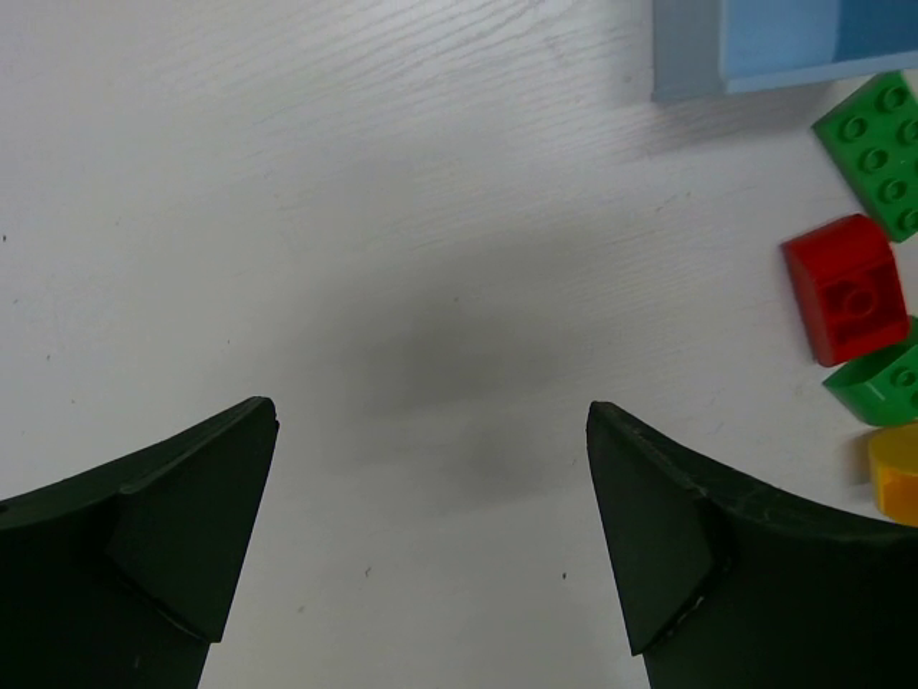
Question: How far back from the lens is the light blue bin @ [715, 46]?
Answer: Close to 163 mm.

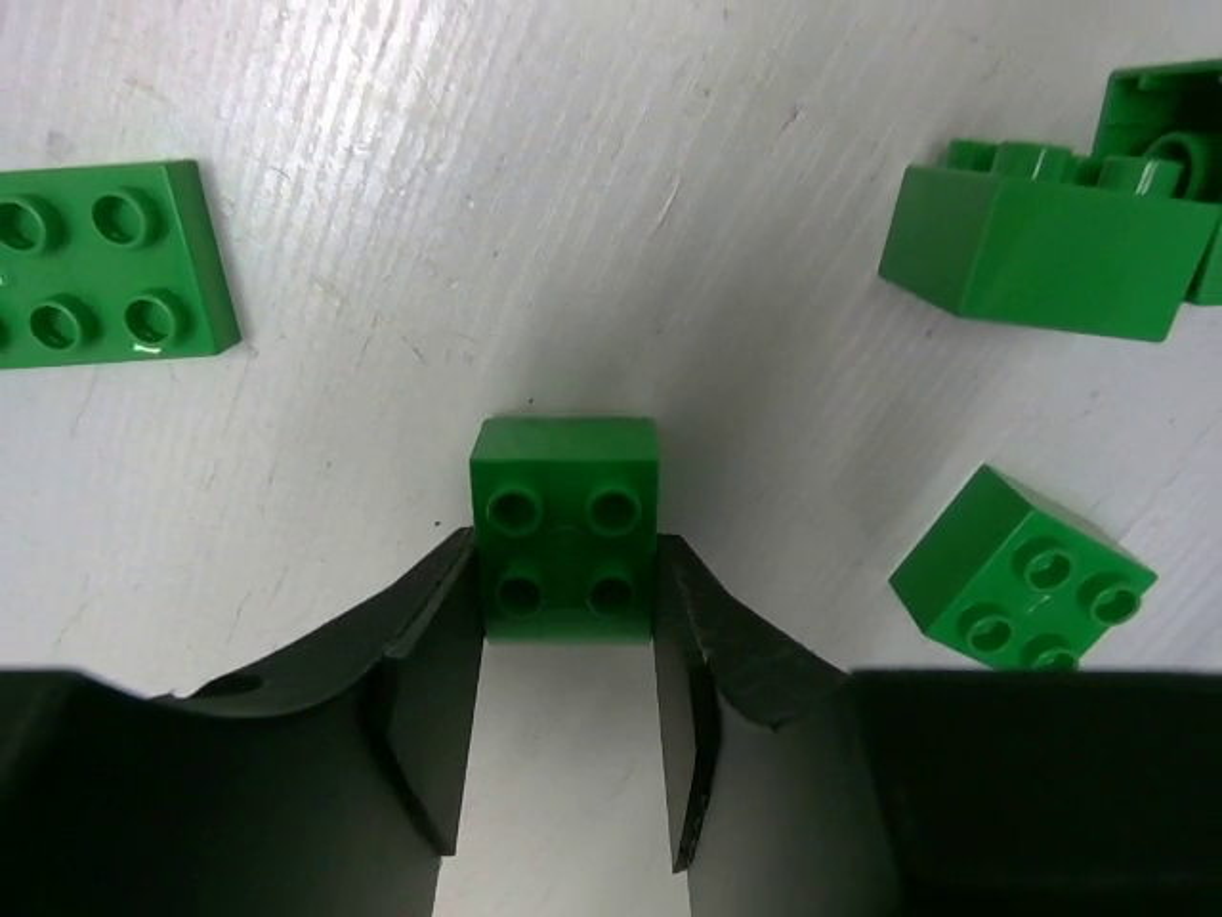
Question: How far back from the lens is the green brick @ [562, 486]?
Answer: Close to 129 mm.

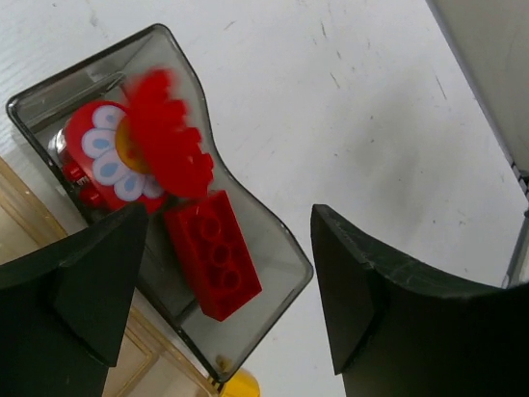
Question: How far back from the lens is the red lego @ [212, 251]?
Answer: Close to 200 mm.

